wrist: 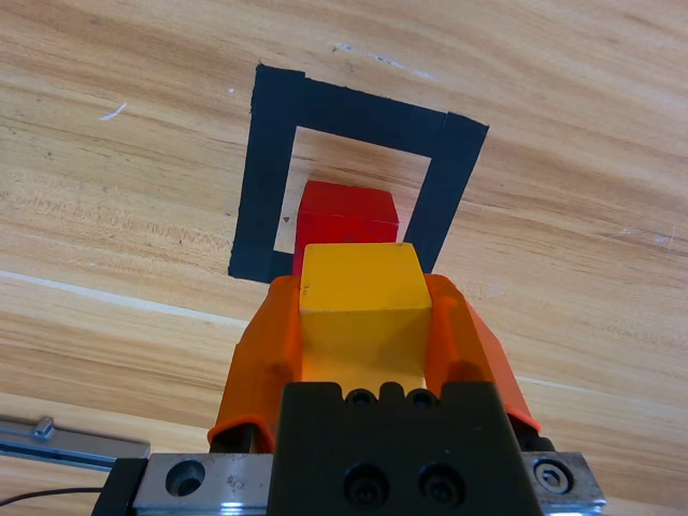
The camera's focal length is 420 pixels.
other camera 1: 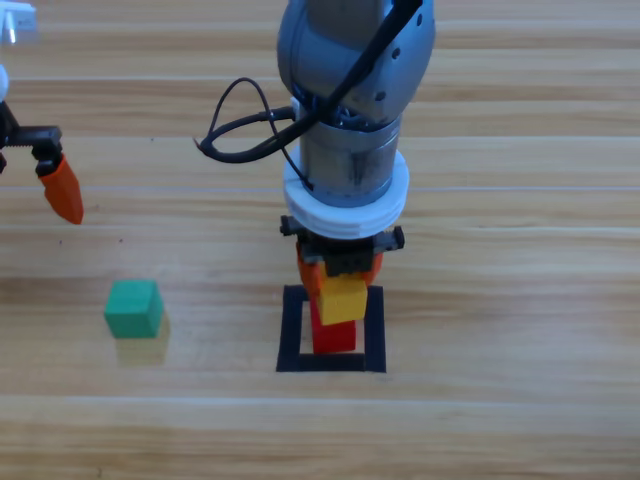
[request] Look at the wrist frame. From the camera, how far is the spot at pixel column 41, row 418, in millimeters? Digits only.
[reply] 270
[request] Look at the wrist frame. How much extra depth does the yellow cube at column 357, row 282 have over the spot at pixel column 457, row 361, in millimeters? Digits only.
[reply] 32
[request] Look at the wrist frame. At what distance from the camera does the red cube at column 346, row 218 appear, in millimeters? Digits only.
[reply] 162
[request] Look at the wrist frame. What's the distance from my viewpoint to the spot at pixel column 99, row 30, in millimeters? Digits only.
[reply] 168
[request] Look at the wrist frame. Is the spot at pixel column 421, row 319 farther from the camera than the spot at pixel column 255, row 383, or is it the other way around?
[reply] spot at pixel column 421, row 319
